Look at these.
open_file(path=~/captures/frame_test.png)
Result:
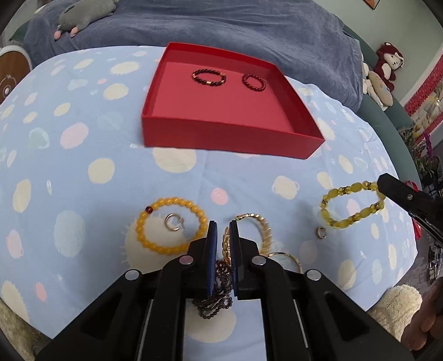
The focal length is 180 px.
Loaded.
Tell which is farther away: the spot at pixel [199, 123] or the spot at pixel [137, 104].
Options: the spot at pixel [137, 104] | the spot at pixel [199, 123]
the spot at pixel [137, 104]
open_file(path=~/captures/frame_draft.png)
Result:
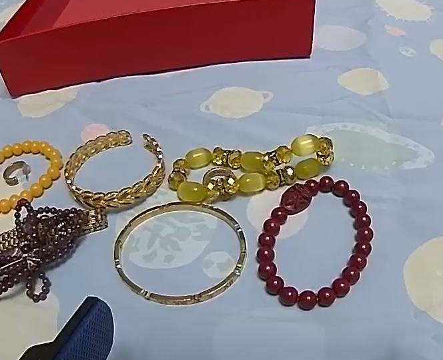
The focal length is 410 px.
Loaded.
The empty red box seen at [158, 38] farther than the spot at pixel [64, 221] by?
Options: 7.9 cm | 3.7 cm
7.9 cm
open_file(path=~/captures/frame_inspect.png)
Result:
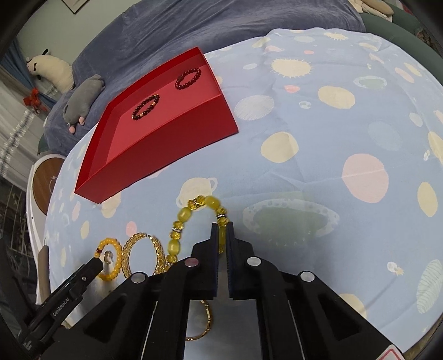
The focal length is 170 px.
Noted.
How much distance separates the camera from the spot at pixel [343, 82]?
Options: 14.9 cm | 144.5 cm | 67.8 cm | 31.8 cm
14.9 cm
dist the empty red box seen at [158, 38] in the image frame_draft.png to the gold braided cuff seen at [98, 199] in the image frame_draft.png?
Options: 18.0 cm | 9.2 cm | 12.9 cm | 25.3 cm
12.9 cm
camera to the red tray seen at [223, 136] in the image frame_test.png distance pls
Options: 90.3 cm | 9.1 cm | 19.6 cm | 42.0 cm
19.6 cm
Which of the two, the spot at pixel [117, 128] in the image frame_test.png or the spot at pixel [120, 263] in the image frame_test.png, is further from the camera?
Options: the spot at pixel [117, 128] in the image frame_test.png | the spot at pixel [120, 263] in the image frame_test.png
the spot at pixel [117, 128] in the image frame_test.png
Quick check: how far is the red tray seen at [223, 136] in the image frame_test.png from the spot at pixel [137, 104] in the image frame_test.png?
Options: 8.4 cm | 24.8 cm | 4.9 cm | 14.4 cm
14.4 cm
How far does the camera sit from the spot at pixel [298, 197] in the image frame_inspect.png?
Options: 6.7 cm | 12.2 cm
12.2 cm
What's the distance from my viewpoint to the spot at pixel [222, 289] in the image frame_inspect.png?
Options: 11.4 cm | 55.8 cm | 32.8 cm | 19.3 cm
11.4 cm
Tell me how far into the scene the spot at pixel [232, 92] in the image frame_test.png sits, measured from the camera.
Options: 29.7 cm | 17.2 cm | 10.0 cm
29.7 cm
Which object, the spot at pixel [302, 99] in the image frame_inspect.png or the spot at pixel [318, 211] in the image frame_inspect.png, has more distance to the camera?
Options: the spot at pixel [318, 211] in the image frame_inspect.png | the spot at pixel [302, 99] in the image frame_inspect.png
the spot at pixel [302, 99] in the image frame_inspect.png
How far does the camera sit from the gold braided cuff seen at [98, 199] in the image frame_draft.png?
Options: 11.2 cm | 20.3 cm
20.3 cm
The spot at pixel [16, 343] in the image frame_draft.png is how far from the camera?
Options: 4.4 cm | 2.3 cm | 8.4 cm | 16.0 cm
16.0 cm
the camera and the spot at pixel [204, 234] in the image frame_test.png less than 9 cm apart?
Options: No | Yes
No
